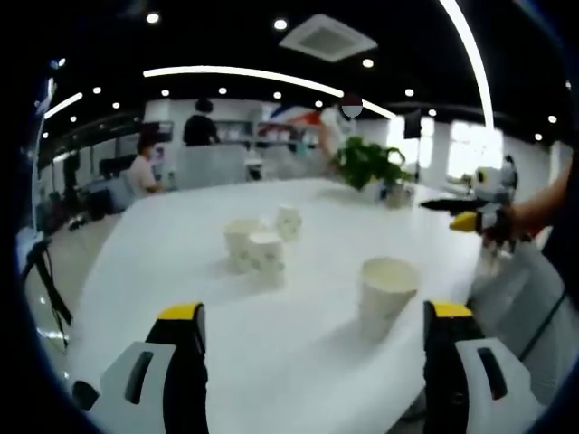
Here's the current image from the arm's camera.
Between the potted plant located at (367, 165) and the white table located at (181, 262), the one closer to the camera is the white table.
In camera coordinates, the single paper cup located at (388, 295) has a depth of 0.17 metres.
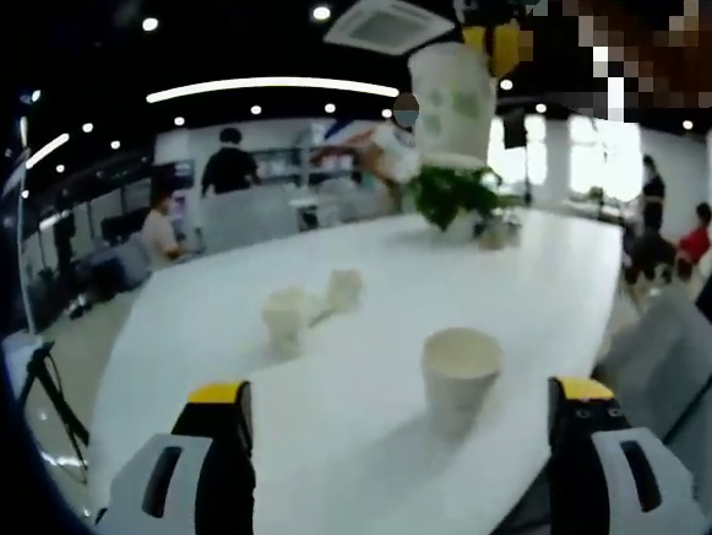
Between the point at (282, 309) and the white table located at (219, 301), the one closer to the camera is the point at (282, 309).
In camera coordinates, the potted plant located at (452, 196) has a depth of 0.77 metres.
